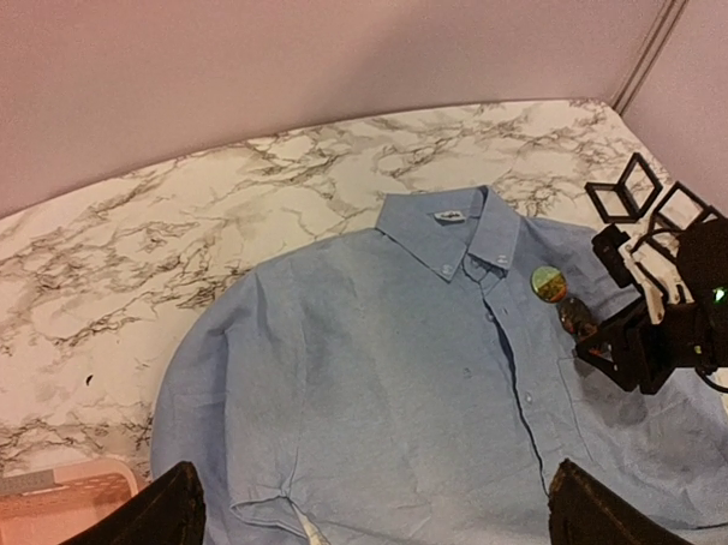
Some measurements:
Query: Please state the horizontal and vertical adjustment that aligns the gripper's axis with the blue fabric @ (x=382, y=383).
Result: 0.6 cm to the right, 13.6 cm down
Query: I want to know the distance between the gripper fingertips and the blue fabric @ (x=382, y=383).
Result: 25.3 cm
